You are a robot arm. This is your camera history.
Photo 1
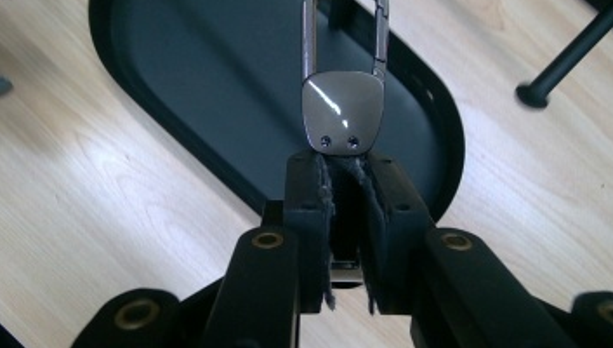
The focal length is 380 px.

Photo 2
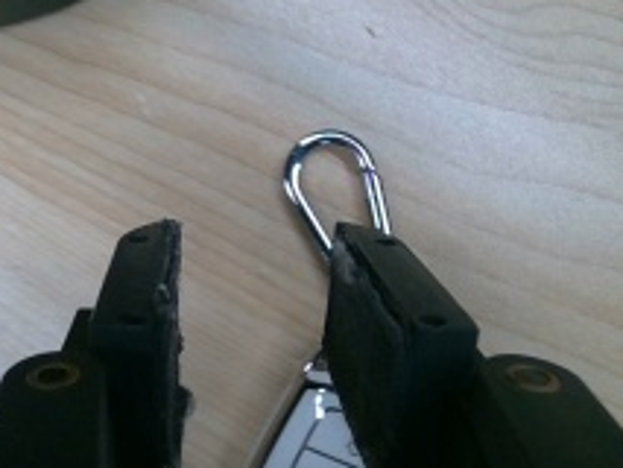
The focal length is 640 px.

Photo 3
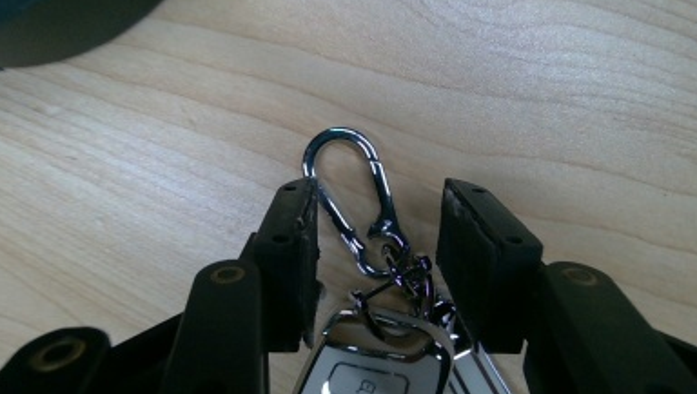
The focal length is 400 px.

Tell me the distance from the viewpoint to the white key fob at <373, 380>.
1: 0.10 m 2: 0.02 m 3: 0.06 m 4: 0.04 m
1
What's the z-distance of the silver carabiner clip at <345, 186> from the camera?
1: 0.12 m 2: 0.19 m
1
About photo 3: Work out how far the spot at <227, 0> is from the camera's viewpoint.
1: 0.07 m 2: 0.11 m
2
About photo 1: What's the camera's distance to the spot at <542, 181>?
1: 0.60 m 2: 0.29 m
2
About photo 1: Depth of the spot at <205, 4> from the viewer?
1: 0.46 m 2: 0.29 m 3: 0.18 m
2
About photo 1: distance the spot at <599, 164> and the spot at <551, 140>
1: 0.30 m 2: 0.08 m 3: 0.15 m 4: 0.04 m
4
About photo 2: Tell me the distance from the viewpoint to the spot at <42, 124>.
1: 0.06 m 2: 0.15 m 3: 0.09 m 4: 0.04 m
2
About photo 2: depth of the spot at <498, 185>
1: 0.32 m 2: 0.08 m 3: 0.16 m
3
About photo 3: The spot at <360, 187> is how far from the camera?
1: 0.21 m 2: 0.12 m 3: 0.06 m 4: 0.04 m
2
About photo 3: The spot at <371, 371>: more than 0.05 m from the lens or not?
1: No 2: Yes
2
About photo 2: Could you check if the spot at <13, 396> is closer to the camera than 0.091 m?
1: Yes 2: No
1
